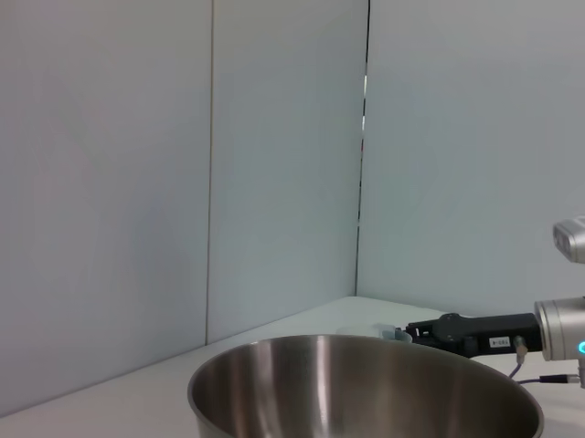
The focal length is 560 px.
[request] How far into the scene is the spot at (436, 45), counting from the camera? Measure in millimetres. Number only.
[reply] 924
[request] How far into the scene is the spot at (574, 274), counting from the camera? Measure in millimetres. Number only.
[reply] 820
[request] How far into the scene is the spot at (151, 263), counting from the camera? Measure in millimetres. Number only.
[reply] 622
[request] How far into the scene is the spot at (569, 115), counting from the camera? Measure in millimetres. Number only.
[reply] 812
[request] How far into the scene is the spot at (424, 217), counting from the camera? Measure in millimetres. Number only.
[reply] 951
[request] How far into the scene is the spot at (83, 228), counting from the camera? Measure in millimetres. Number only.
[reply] 547
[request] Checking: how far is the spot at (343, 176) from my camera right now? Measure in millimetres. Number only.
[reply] 965
